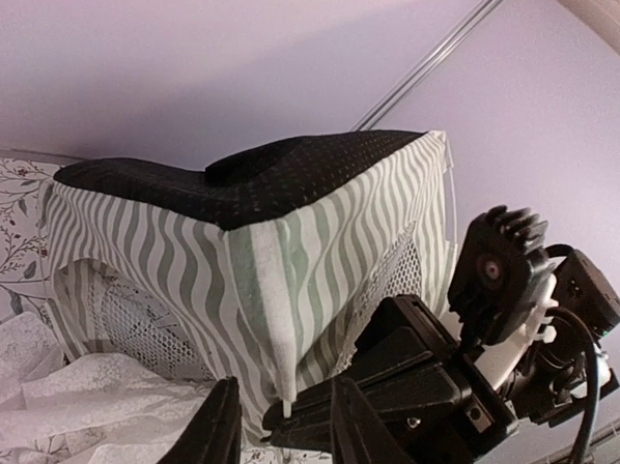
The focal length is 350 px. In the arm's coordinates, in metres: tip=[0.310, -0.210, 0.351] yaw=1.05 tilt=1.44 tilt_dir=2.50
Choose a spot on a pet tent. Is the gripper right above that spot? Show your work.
Pet tent: at (299, 251)
Going straight down, the gripper lands: below the image
Gap right in the image ~ 0.000 m
Gap up in the image ~ 0.056 m
Image right, in the arm's axes = (cos(yaw), sin(yaw)) = (cos(1.05), sin(1.05)) = (0.498, 0.867)
Image up, in the arm's axes = (-sin(yaw), cos(yaw)) = (-0.867, 0.498)
Move = gap right * image right + gap up * image up = 0.000 * (0.498, 0.867) + 0.056 * (-0.867, 0.498) = (-0.049, 0.028) m
Target = tip + move = (0.310, -0.210) + (-0.049, 0.028) = (0.261, -0.182) m
Distance to move = sqrt((-0.049)**2 + 0.028**2) = 0.056 m
Lined up (within 0.02 m)? 0.056 >= 0.02, so no
